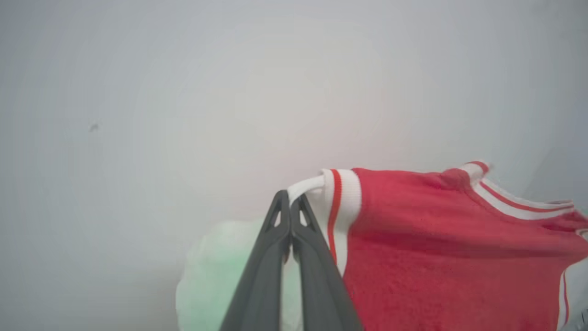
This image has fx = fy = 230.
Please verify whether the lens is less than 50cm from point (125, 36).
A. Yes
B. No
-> A
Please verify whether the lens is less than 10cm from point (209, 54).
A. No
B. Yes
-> A
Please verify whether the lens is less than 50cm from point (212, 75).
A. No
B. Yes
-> B
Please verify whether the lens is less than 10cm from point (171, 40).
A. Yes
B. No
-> B
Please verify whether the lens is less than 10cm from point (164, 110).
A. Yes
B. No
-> B
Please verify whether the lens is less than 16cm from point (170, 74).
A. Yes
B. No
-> B
